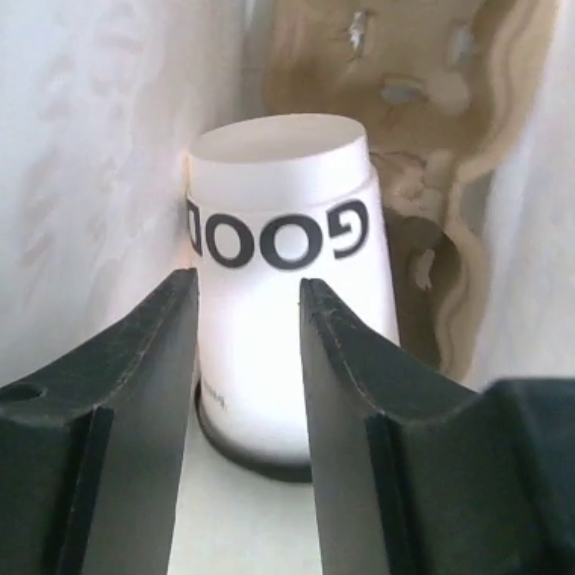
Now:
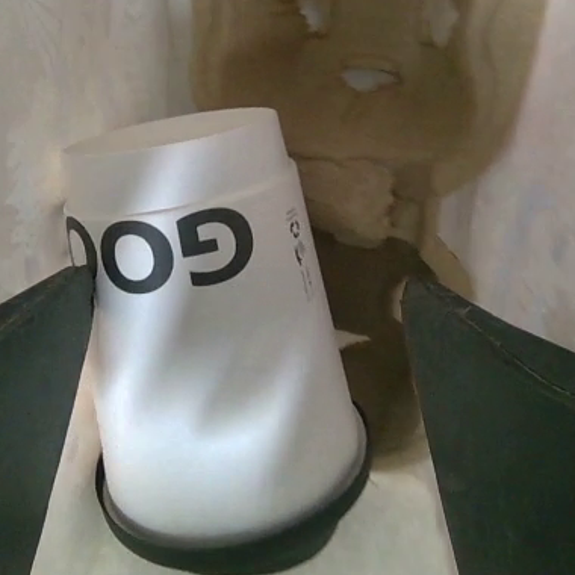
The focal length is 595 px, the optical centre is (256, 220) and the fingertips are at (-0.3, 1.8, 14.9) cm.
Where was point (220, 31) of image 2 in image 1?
[291, 49]
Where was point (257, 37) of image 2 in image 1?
[319, 56]
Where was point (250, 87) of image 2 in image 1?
[311, 95]
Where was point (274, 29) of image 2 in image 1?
[331, 51]
